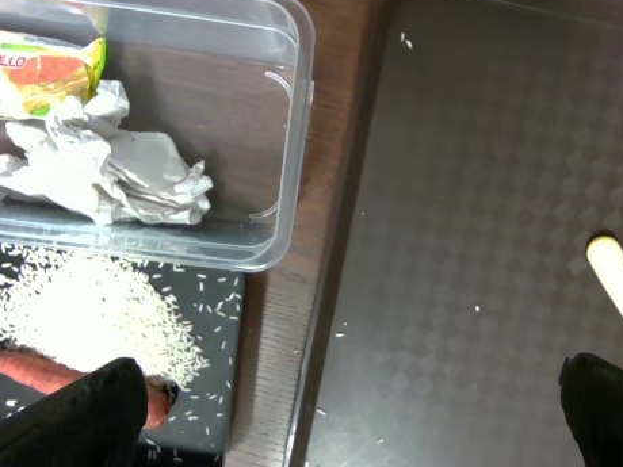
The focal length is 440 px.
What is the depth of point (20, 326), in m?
0.314
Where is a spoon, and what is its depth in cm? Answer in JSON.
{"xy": [607, 257], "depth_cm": 30.9}
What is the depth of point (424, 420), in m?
0.322
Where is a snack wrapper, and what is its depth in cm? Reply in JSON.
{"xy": [4, 75], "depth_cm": 27.8}
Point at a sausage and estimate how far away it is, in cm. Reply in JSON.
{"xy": [38, 372], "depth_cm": 30.8}
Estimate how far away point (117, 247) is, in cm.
26.9
